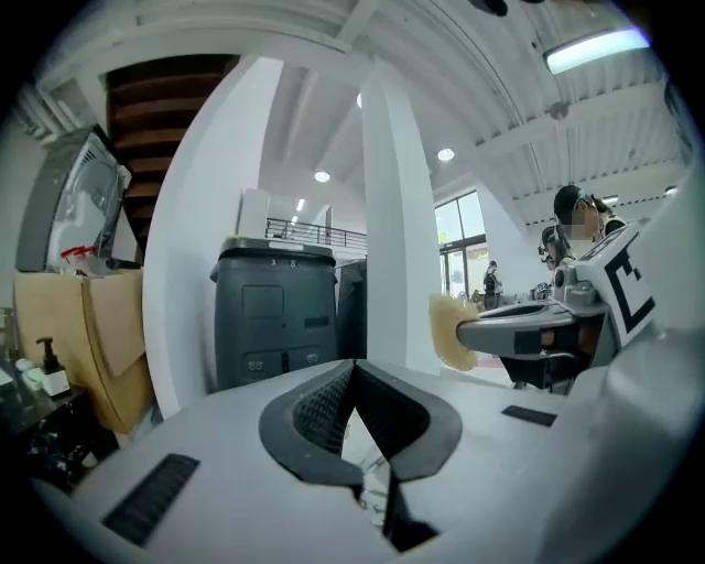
The point at [243, 347] lies at roughly 59 cm from the camera.
In the real scene, the point at [372, 226] and the dark grey bin near [273, 313] are separated by 60 cm, point to point.
From the lens, the dark grey bin near [273, 313] is about 66 cm away.
Along the camera's viewing axis, the point at [372, 226] is 77 cm out.
The camera sees the point at [486, 198] at a depth of 312 cm.
